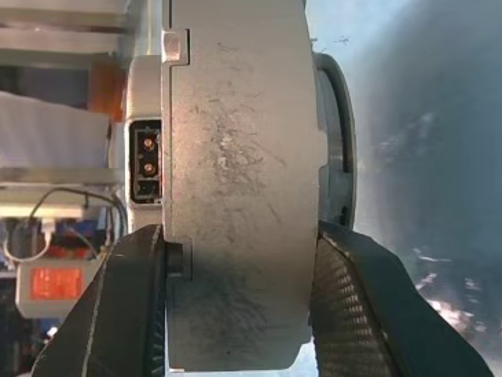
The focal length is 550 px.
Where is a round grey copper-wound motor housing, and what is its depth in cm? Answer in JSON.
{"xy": [238, 143], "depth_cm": 9.1}
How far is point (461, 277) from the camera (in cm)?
12.8
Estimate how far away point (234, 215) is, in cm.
9.0
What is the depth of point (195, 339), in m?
0.098
